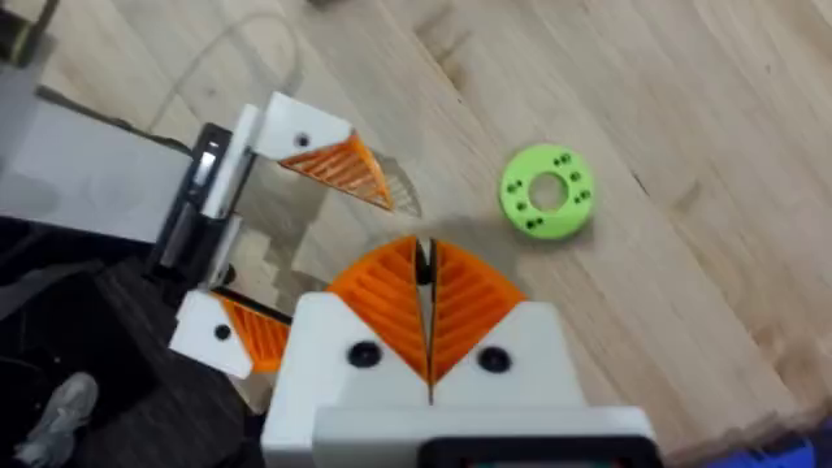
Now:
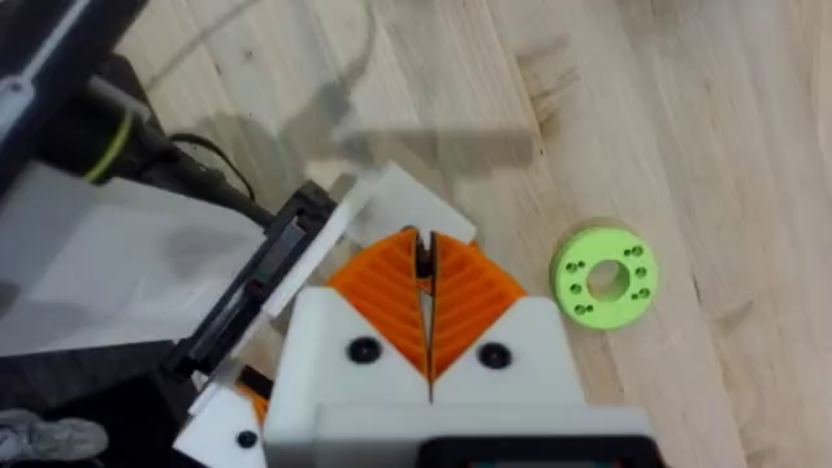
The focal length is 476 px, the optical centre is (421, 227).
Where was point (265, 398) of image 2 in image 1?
[229, 301]
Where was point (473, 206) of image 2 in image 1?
[414, 161]
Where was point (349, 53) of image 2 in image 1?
[285, 70]
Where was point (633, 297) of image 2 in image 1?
[576, 200]
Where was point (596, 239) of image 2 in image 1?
[525, 158]
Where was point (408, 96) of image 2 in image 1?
[338, 87]
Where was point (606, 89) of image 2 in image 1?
[497, 34]
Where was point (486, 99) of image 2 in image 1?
[401, 71]
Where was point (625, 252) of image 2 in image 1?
[556, 162]
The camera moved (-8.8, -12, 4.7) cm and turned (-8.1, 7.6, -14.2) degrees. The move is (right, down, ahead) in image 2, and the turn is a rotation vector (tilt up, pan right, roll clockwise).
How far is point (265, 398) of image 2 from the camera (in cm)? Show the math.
Same point in image 1: (229, 301)
Lens distortion: small
Without the rotation = (229, 301) rotated by (8.1, -7.6, 14.2) degrees = (148, 176)
Disparity in y = 176 - 398 = -222 px
Pixels from centre = 176 - 227 = -51 px
Depth = (focal length · move down - pixels from centre · move ahead) / disparity = (476 · (-12) - (-51) · 4.7) / (-222) = (-5712 - (-239.7)) / (-222) = -5472.3 / (-222) = 24.7 cm
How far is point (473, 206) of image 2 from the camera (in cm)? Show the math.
Same point in image 1: (414, 161)
Lens distortion: small
Without the rotation = (414, 161) rotated by (8.1, -7.6, 14.2) degrees = (375, 83)
Disparity in y = 83 - 206 = -123 px
Pixels from centre = 83 - 227 = -144 px
Depth = (focal length · move down - pixels from centre · move ahead) / disparity = (476 · (-12) - (-144) · 4.7) / (-123) = (-5712 - (-676.8)) / (-123) = -5035.2 / (-123) = 40.9 cm
